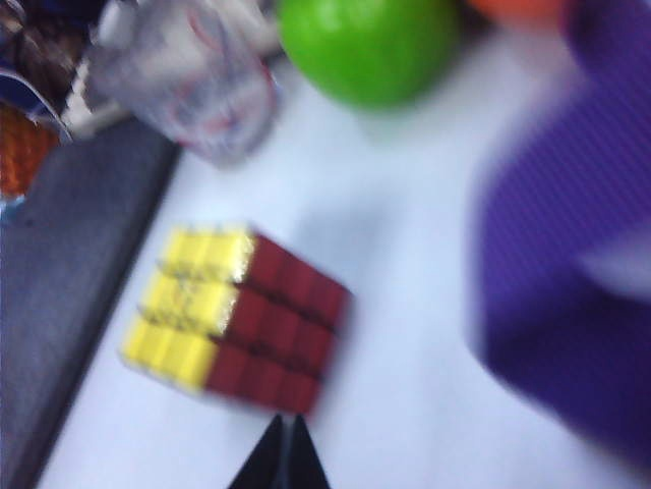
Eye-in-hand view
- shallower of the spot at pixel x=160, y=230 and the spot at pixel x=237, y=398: the spot at pixel x=237, y=398
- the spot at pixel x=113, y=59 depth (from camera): 28.0 cm
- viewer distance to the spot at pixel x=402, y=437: 15.9 cm
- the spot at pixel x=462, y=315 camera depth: 16.4 cm
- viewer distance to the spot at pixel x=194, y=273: 17.3 cm
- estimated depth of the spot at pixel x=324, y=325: 18.5 cm
